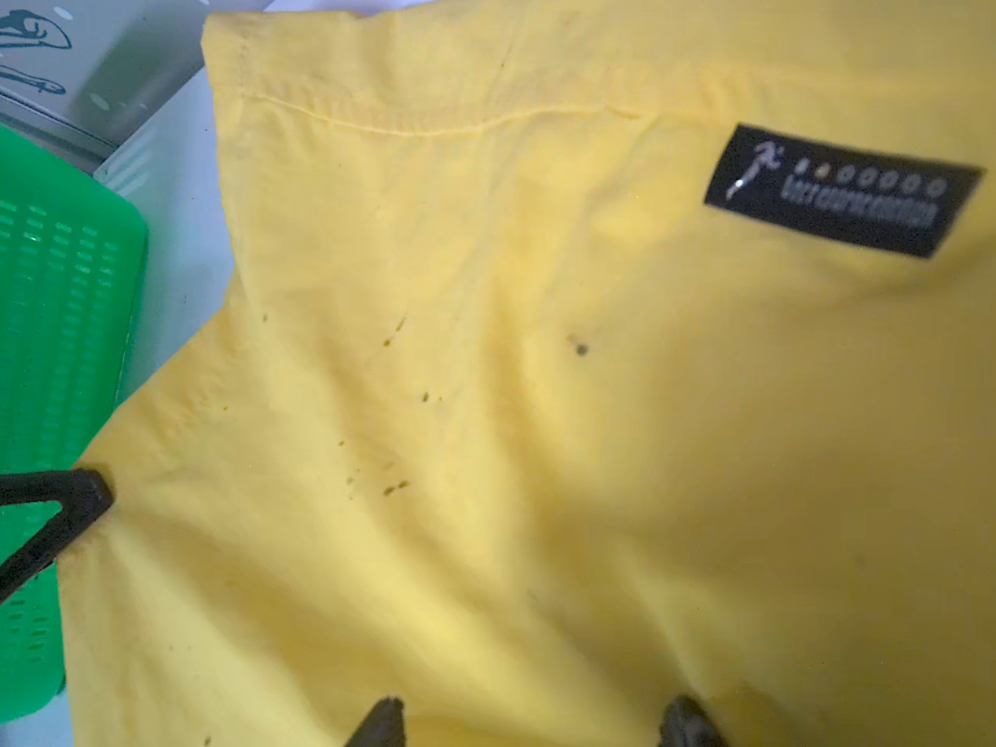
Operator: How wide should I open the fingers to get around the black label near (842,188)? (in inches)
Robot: 0.6 inches
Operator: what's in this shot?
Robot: A stained yellow cloth with a black tag sewn on it, next to a green plastic basket, with dark gripper parts at the edges.
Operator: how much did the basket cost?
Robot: can't tell from a photo
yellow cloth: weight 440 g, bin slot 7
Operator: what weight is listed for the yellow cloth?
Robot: 440 g
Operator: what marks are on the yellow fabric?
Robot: small dark spots and specks
